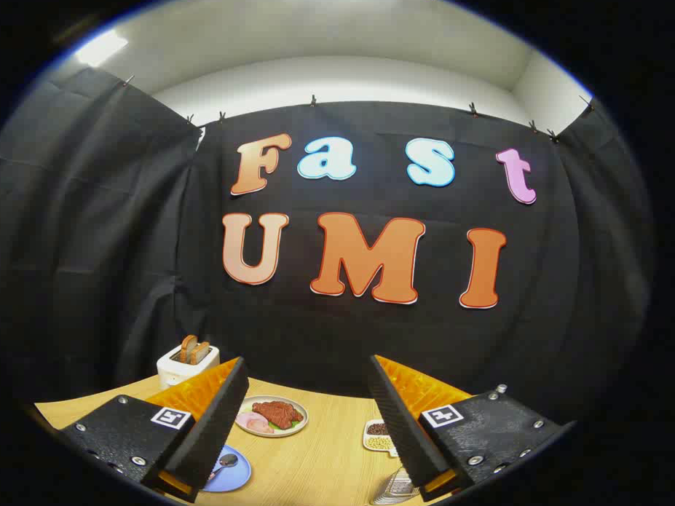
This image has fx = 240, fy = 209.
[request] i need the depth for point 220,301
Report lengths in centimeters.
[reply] It's 91.1 centimeters away.
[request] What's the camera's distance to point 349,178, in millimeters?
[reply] The depth is 828 millimeters.
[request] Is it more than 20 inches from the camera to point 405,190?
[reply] Yep
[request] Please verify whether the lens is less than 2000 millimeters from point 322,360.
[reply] Yep
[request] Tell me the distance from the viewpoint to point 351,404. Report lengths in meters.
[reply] It's 0.584 meters away.
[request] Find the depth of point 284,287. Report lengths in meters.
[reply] 0.841 meters or so.
